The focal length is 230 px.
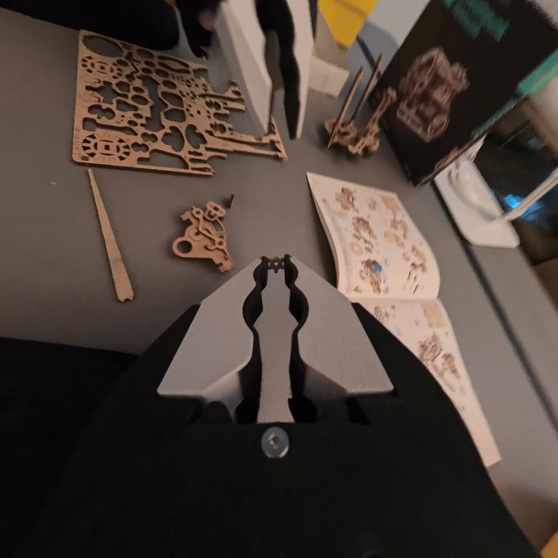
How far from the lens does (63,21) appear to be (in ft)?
0.70

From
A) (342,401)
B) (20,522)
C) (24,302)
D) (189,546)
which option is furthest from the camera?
(24,302)

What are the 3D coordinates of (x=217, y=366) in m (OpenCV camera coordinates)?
(-0.019, 0.026, 0.071)

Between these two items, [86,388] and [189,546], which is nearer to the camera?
[189,546]

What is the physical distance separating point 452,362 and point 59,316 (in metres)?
0.32

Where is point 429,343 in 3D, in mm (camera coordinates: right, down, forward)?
(151, 65, 234)

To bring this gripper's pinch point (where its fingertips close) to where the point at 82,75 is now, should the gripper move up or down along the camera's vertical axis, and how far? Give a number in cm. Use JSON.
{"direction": "up", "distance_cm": 15.9}

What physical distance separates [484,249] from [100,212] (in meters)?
0.49

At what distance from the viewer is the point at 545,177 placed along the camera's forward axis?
10.006 feet

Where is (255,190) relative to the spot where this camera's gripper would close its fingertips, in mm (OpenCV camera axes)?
(-21, -73, 74)

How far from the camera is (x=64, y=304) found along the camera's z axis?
0.14m

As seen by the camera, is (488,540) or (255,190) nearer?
(488,540)

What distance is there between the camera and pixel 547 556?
0.609 ft

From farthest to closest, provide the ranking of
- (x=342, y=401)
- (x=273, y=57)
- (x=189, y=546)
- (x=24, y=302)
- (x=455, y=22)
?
(x=455, y=22) > (x=273, y=57) > (x=24, y=302) > (x=342, y=401) > (x=189, y=546)

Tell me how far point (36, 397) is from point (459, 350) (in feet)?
1.10

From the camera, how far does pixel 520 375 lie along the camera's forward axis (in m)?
0.28

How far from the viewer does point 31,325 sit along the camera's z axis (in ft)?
0.41

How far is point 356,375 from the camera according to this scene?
0.07 meters

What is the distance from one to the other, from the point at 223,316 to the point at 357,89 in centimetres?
49.8

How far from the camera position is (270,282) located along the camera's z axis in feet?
0.64

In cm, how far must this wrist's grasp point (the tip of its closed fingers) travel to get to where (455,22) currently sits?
38.7

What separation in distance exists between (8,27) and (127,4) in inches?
4.09

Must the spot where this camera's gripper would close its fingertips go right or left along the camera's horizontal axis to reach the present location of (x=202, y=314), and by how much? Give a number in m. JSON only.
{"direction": "left", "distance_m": 0.028}

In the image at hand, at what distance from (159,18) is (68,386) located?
1.161 ft

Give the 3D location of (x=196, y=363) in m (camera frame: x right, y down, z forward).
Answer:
(-0.025, 0.026, 0.072)

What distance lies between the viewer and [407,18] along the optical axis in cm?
233.7
